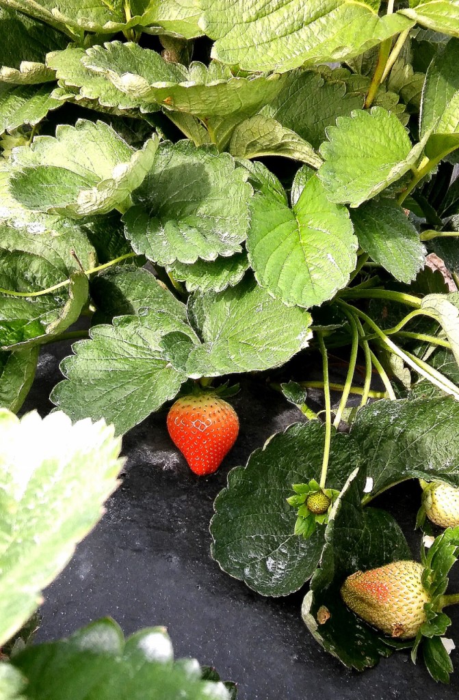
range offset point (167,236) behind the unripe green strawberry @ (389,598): 2 inches
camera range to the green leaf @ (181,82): 13 inches
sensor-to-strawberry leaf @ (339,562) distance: 13 inches
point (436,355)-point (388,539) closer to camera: point (388,539)
